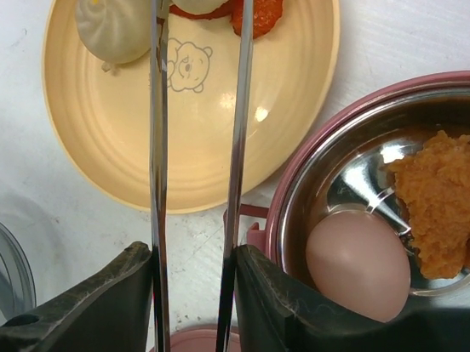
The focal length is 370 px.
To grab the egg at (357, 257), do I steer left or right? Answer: right
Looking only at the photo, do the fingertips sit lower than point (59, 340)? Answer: no
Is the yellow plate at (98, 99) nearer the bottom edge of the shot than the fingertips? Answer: no
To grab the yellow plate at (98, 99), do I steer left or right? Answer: left
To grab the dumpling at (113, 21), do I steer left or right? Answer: left
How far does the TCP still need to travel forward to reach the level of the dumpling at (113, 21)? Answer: approximately 14.9 centimeters
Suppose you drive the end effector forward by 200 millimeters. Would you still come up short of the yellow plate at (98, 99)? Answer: no
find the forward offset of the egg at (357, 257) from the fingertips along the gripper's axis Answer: approximately 1.1 centimeters
